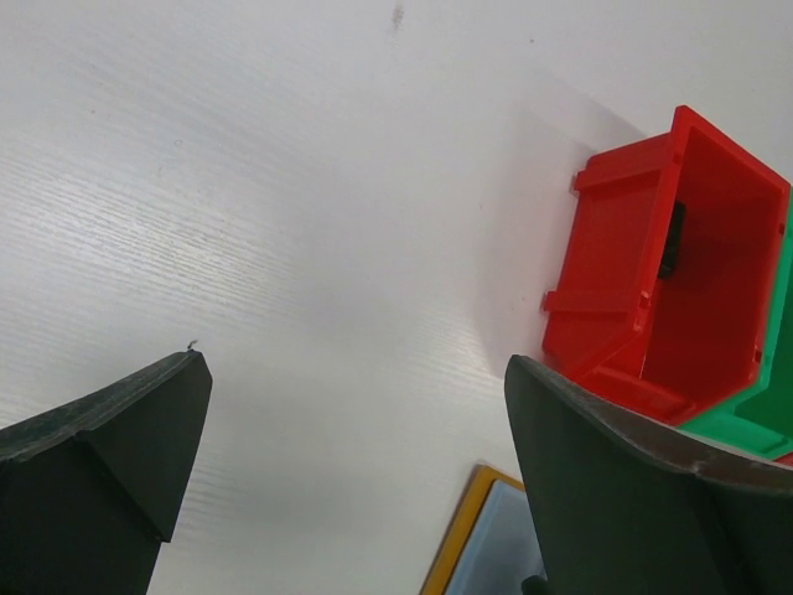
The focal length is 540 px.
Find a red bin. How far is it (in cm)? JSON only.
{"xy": [647, 284], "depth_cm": 29.9}
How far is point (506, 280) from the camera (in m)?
0.355
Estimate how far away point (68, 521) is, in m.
0.083
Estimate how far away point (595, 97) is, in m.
0.390
